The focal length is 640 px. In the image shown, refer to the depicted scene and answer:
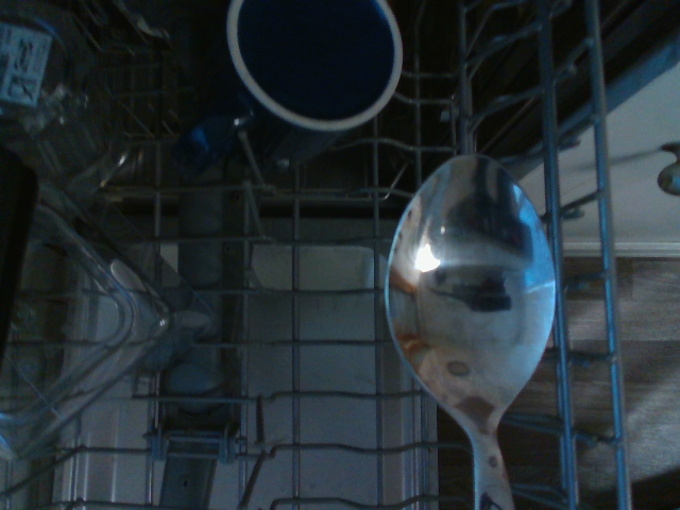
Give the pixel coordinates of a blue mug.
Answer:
(313, 58)

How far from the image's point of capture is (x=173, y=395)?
1.241ft

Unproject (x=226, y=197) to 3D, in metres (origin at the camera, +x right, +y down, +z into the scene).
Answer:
(-0.070, -0.032, 0.393)

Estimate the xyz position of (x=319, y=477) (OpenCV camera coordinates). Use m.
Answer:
(-0.025, 0.257, 0.726)

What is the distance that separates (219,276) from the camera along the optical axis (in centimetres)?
38.5

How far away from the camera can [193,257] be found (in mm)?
383

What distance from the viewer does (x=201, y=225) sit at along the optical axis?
1.254 ft

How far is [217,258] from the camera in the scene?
0.39m

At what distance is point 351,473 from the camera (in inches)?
28.68

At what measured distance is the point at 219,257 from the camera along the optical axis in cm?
38.6

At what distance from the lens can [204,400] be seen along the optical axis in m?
0.37
